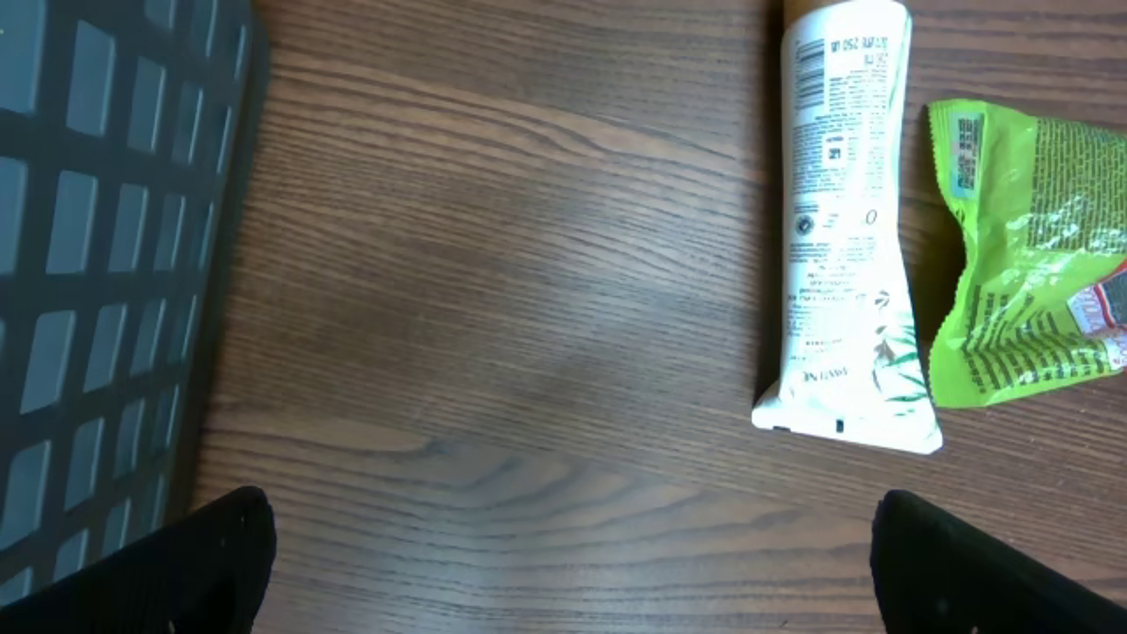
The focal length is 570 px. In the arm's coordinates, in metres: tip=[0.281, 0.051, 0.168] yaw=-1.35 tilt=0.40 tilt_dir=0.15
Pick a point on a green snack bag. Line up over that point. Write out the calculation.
Green snack bag: at (1031, 340)
Going straight down, the gripper lands at: (552, 369)
Error right in the picture ≈ 0.215 m
Error up in the picture ≈ 0.018 m
Picture right, in the arm's axes = (cos(yaw), sin(yaw)) = (cos(-1.35), sin(-1.35)) = (0.219, -0.976)
Picture up, in the arm's axes = (-sin(yaw), cos(yaw)) = (0.976, 0.219)
Move = error right * picture right + error up * picture up = 0.215 * (0.219, -0.976) + 0.018 * (0.976, 0.219) = (0.065, -0.206) m
Goal = tip + move = (0.281, 0.051) + (0.065, -0.206) = (0.346, -0.155) m
Length of the move = sqrt(0.065^2 + (-0.206)^2) = 0.216 m
Lined up to begin with (within 0.02 m)? 0.216 >= 0.02, so no
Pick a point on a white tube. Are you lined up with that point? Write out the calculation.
White tube: at (847, 395)
Going straight down, the gripper lands at: (552, 369)
Error right in the picture ≈ 0.124 m
Error up in the picture ≈ -0.004 m
Picture right, in the arm's axes = (cos(yaw), sin(yaw)) = (cos(-1.35), sin(-1.35)) = (0.219, -0.976)
Picture up, in the arm's axes = (-sin(yaw), cos(yaw)) = (0.976, 0.219)
Move = error right * picture right + error up * picture up = 0.124 * (0.219, -0.976) + (-0.004) * (0.976, 0.219) = (0.023, -0.122) m
Goal = tip + move = (0.281, 0.051) + (0.023, -0.122) = (0.304, -0.071) m
Length of the move = sqrt(0.023^2 + (-0.122)^2) = 0.124 m
Lined up (within 0.02 m)? 0.124 >= 0.02, so no
